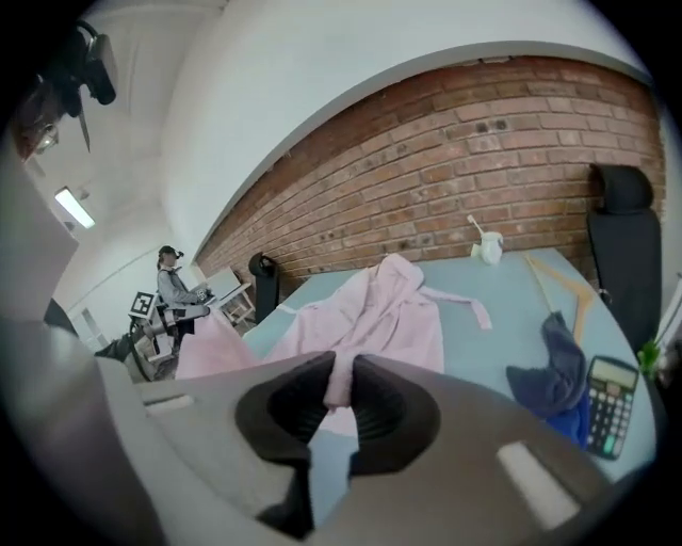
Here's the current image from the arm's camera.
(1) Give a pixel on the robe, and its distance along the optical axis in cm. Not visible? Then just say skip.
Solution: x=373, y=309, 46.7 cm
(2) Is it the spot at pixel x=447, y=231 or the spot at pixel x=258, y=171 that's farther from the camera?
Solution: spot at pixel x=258, y=171
(3) For the spot at pixel x=236, y=228 and the spot at pixel x=298, y=173, which is farther from the camera?
Solution: spot at pixel x=236, y=228
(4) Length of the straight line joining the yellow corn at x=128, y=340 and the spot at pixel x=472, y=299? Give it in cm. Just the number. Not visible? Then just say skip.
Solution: skip
